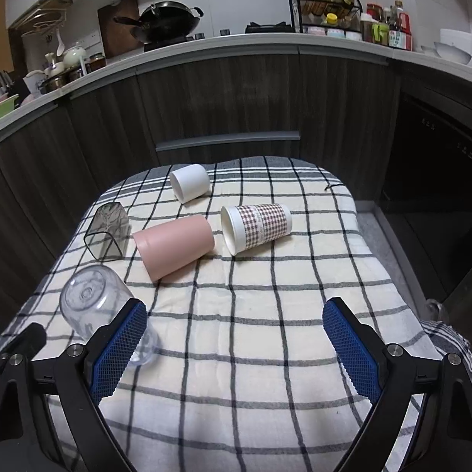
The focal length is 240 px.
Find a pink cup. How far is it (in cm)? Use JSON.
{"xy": [167, 246], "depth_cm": 29.9}
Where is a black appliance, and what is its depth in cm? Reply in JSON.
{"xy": [427, 192], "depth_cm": 58.3}
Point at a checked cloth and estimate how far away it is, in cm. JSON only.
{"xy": [245, 384], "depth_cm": 21.2}
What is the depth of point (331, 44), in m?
0.549
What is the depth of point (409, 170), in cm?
67.3
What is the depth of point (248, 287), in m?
0.305
